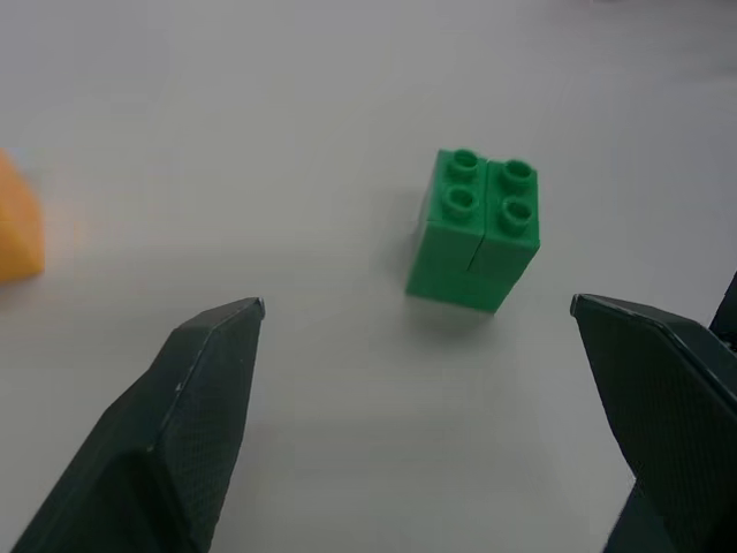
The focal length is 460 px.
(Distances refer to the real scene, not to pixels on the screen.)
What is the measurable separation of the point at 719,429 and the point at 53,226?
17.6 cm

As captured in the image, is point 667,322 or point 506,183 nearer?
point 667,322

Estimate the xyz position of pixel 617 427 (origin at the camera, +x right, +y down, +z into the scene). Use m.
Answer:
(0.045, 0.027, 0.082)

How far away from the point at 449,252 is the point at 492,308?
2.6 cm

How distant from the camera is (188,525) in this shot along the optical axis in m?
0.061

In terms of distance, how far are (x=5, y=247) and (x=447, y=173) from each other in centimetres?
13.0

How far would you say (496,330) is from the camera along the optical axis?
137 mm

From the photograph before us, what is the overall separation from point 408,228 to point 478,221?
3.5 cm

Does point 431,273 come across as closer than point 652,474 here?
No

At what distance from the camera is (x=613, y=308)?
0.278 ft

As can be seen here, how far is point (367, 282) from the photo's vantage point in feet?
0.468

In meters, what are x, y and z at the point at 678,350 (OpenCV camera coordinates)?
(0.047, 0.011, 0.068)

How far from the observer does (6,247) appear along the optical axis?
0.426 ft

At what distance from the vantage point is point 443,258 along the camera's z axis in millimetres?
132

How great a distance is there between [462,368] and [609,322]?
5.1 centimetres

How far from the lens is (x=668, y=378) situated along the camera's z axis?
2.72 inches

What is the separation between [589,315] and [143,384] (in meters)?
0.082

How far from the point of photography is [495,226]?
12.4 centimetres

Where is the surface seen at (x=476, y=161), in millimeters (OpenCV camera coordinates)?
(32, -34, 133)

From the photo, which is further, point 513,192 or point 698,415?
point 513,192

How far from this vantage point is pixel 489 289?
137mm
